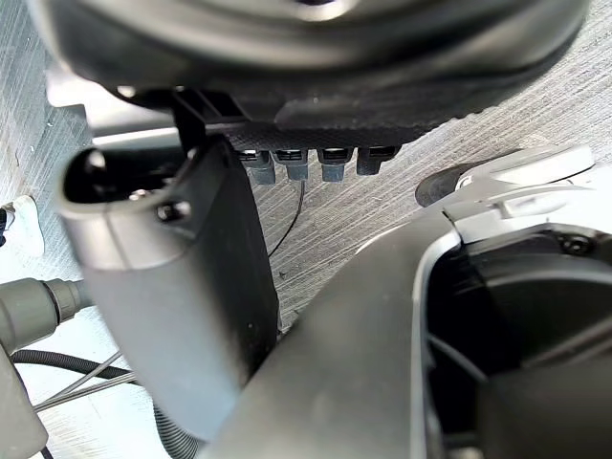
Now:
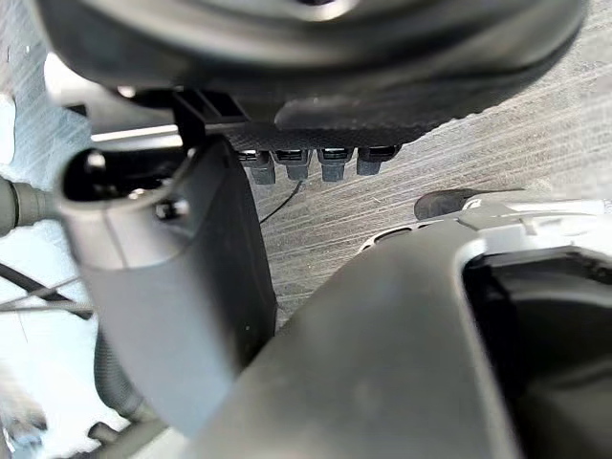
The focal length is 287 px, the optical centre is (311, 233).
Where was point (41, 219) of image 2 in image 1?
[78, 309]
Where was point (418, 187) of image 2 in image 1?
[413, 176]
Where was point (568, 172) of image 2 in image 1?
[557, 118]
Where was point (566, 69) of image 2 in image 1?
hidden
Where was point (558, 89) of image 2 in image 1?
hidden
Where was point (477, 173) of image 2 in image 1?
[467, 145]
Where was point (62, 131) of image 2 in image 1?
hidden
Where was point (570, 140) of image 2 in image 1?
[549, 86]
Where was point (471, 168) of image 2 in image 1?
[460, 142]
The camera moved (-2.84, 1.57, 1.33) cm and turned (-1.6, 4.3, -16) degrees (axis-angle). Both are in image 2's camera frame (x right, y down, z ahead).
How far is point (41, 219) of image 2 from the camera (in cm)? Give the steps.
In image 1: (78, 309)
Lens distortion: small
With the camera's turn undone = (78, 309) rotated by (1.6, -4.3, 16) degrees = (29, 231)
Disparity in x = 29 − 41 = -12 px
Pixels from centre = 29 − 311 = -282 px
Depth = (focal length × move right − pixels from centre × move ahead) / disparity = (287 × (-2.84) − (-282) × 1.33) / (-12) = (-815.08 − (-375.06)) / (-12) = -440.02 / (-12) = 36.7 cm
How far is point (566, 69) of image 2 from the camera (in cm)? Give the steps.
In image 1: hidden, so can't triangulate
Estimated depth ≈ 48.5 cm
